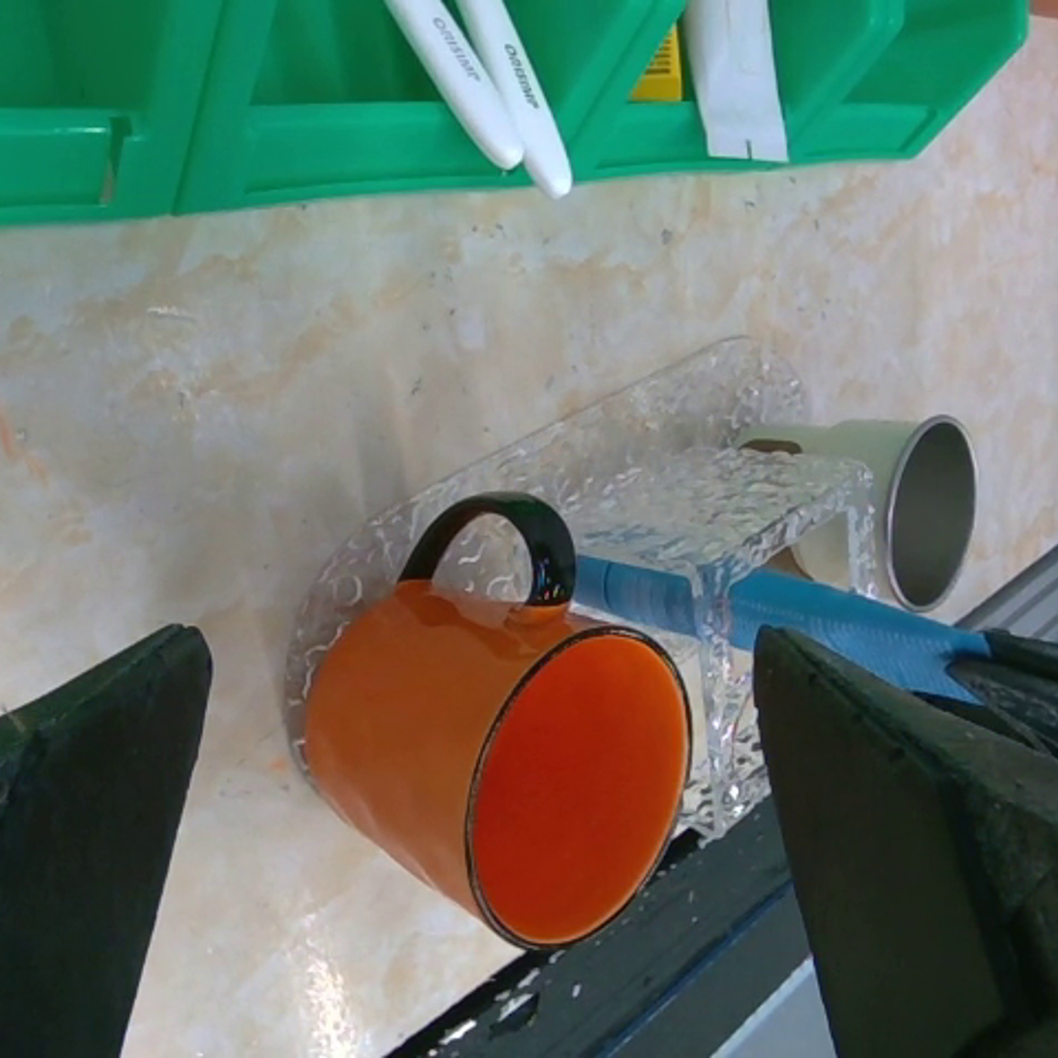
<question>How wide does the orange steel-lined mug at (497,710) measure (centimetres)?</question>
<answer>I'd put it at 11.1 cm.</answer>
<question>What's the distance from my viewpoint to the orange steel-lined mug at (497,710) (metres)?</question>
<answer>Looks like 0.231 m.</answer>
